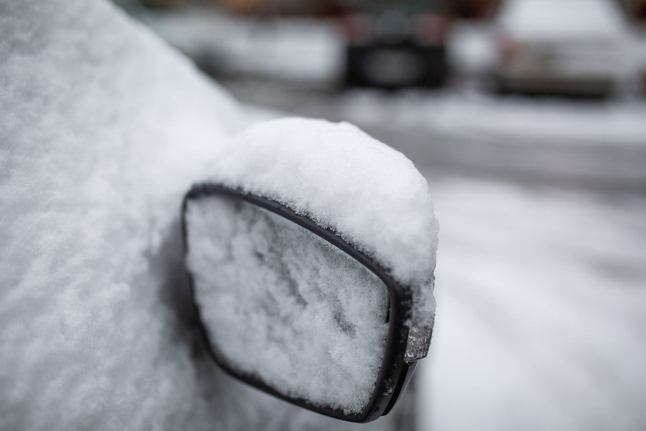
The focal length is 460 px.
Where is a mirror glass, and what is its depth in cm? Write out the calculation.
Pixel: (285, 304)
Endpoints: (186, 207), (372, 389)
Size in the image = √((372 - 186)² + (389 - 207)²) = 260 px
True size ≈ 21.4 cm
Depth = focal length · true size / size in the image = 460 · 21.4 / 260 = 37.9 cm
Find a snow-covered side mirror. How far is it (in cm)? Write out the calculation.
Pixel: (314, 269)
Endpoints: (270, 124), (360, 421)
Size in the image = √((360 - 270)² + (421 - 124)²) = 310 px
True size ≈ 23.9 cm
Depth = focal length · true size / size in the image = 460 · 23.9 / 310 = 35.5 cm
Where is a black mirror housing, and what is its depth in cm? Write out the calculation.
Pixel: (397, 318)
Endpoints: (197, 184), (406, 384)
Size in the image = √((406 - 197)² + (384 - 184)²) = 289 px
True size ≈ 19.6 cm
Depth = focal length · true size / size in the image = 460 · 19.6 / 289 = 31.2 cm
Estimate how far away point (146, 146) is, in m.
0.422
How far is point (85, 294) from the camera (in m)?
0.331
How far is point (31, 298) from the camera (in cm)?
30.8
